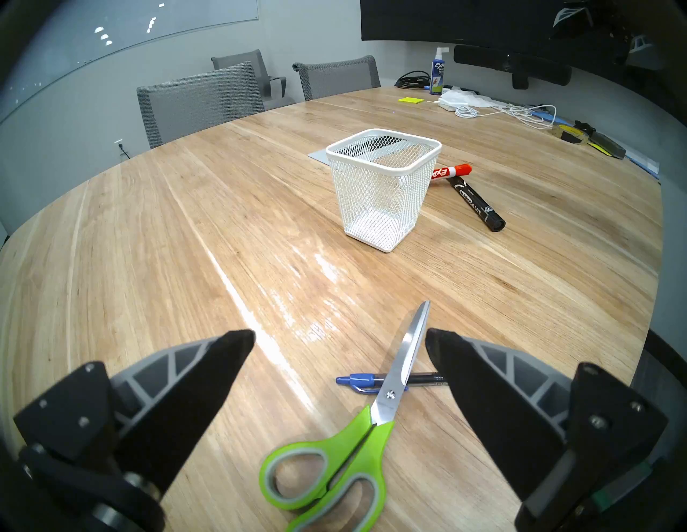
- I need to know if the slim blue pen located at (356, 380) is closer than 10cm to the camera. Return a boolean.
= False
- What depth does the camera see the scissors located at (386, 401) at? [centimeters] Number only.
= 17.7
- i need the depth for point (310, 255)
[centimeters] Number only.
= 31.2
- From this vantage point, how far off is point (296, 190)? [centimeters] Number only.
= 43.2
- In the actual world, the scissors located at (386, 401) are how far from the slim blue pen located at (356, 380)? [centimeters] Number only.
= 2.8
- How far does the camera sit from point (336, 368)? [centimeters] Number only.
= 21.2
